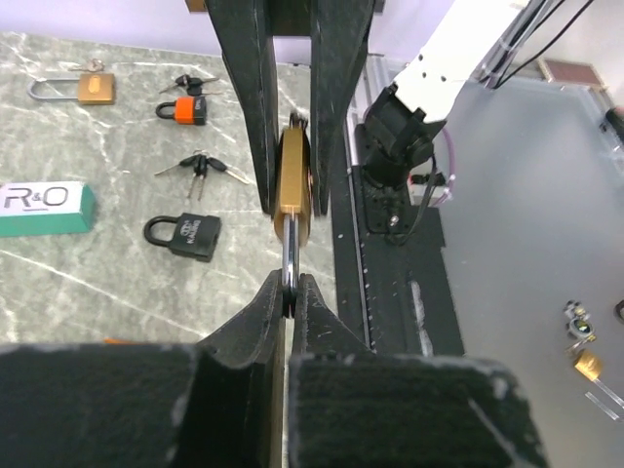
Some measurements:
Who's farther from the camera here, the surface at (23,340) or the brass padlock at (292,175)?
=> the surface at (23,340)
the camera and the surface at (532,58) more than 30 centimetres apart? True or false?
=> true
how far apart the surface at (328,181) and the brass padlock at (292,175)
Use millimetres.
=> about 17 millimetres
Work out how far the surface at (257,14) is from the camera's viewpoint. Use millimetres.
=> about 106 millimetres
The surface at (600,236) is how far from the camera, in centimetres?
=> about 58.9 centimetres
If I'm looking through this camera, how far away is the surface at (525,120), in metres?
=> about 0.701 metres
